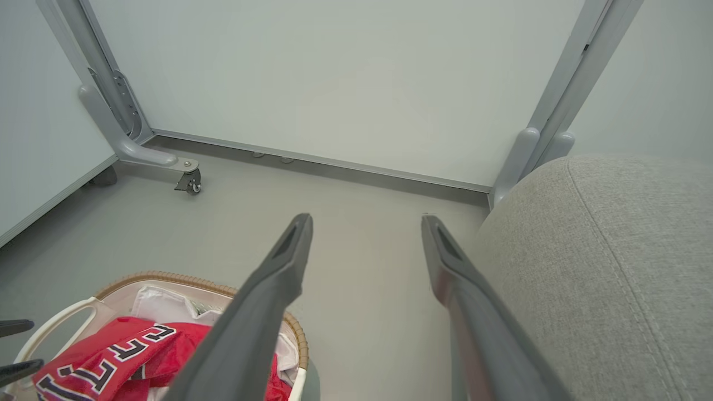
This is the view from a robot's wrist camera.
Is the surface at (x=145, y=45) nearer the camera than the surface at (x=488, y=59) is? Return a boolean. Answer: False
How far do you reckon the surface at (x=225, y=49) is from the surface at (x=600, y=149), in centimeters? Answer in a sentence. Answer: They're about 78 centimetres apart.
How far away does the surface at (x=225, y=49) sit from the point where this was shot, in centimeters? Tell me briefly. Answer: 56 centimetres.
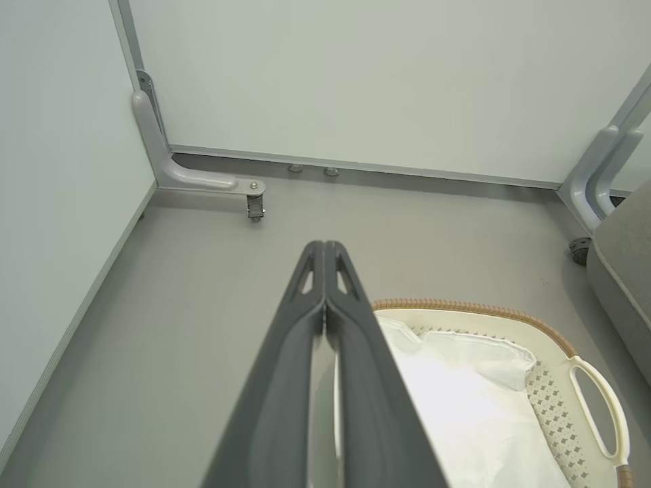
Is the surface at (x=574, y=28) nearer the camera than the surface at (x=39, y=224) is? Return a boolean. Answer: False
How far do you reckon the surface at (x=628, y=200) is from the surface at (x=39, y=224), in centimeters? Answer in a sentence. Answer: They're about 86 centimetres apart.
How far away does the surface at (x=214, y=246) sit from the point where this was shot, in centimeters? Tell me briefly. Answer: 64 centimetres.
